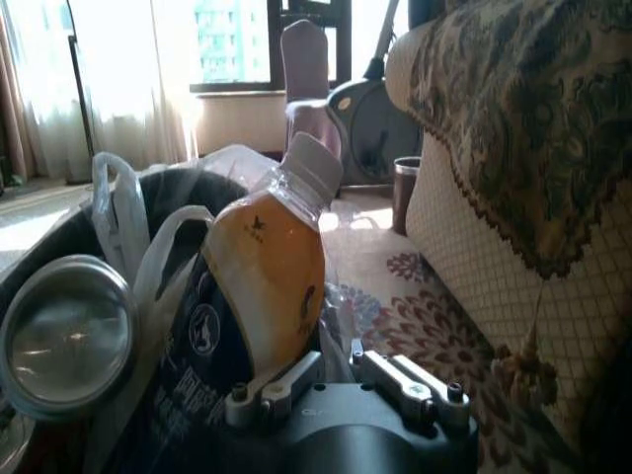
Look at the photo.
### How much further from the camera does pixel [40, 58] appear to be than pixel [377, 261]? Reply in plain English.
It's 3.8 ft deeper.

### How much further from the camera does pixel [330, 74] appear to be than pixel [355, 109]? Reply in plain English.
It's 2.8 ft deeper.

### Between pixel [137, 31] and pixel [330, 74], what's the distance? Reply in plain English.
It comes to 5.1 ft.

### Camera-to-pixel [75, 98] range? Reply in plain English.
8.4 ft, roughly.

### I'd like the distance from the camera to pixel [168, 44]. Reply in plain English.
8.1 ft.

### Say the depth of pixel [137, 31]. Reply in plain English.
It's about 8.0 ft away.

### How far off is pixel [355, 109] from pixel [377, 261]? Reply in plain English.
The distance is about 3.3 ft.

